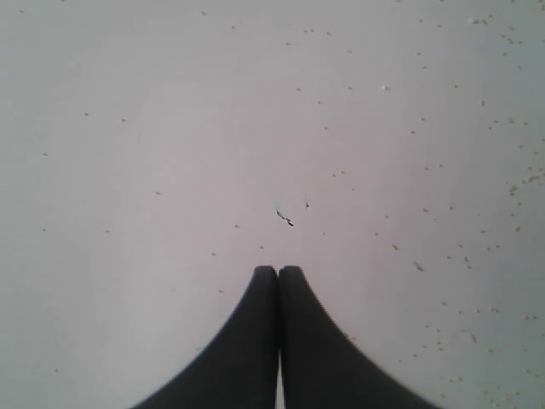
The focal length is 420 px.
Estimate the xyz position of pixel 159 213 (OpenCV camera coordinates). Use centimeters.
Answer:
(-7.3, 1.8, 27.7)

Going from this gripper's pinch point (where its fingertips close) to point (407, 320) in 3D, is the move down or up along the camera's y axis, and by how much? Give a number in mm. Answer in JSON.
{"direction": "down", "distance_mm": 53}

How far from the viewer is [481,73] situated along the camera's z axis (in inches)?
10.45

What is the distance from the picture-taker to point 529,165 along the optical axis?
0.262 meters

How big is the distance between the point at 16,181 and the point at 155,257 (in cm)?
10.7

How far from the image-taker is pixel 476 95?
26.5cm

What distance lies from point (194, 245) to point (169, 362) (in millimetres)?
77

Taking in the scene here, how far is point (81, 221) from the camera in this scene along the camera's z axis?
280 millimetres

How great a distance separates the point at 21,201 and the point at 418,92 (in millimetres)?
270

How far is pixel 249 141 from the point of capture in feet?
0.899

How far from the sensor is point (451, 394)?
0.263 meters

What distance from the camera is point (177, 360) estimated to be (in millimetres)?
274

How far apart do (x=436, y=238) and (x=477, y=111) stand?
0.274 ft

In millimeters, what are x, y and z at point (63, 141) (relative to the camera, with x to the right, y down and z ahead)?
(-138, -30, 282)

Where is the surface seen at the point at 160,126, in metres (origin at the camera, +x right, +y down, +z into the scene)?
(-0.073, -0.039, 0.278)

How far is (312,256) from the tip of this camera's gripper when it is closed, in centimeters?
15.3

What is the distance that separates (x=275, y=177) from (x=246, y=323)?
0.190 m

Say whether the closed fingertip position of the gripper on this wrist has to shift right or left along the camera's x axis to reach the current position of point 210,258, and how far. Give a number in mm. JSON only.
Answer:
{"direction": "left", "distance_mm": 41}

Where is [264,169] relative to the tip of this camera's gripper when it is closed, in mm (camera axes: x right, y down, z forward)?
(-6, -43, 153)

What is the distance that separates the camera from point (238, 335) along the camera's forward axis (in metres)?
0.081

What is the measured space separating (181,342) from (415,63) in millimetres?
234

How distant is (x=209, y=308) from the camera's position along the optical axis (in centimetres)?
27.4
